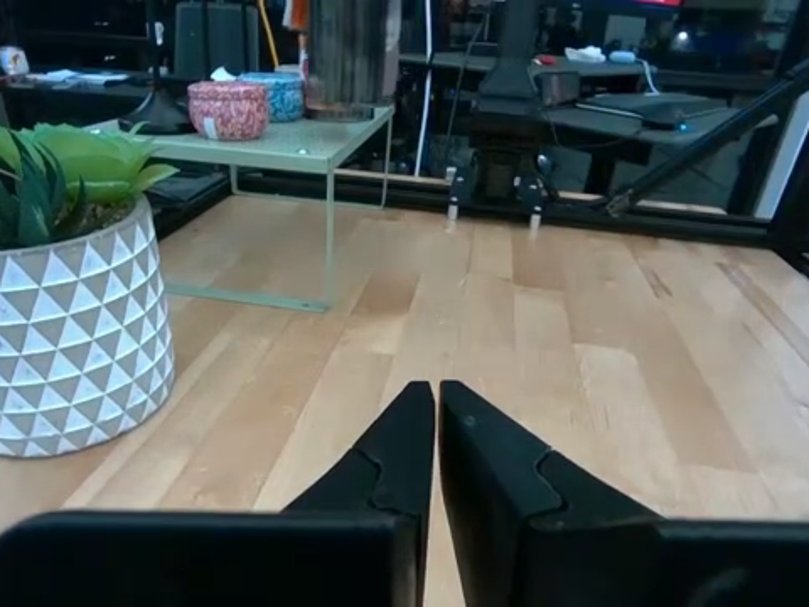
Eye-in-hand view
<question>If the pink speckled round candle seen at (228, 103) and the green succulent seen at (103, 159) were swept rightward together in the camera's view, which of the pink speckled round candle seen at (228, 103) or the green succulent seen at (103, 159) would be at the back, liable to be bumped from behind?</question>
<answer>The green succulent.</answer>
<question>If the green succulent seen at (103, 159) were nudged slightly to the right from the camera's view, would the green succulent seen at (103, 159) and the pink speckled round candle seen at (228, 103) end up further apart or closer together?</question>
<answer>Closer together.</answer>
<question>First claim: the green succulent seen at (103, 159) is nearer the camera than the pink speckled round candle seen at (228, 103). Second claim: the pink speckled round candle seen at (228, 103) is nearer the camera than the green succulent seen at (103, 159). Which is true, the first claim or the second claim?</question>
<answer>The first claim.</answer>
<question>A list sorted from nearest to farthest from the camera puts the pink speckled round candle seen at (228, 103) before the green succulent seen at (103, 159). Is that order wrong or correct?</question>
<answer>Wrong.</answer>
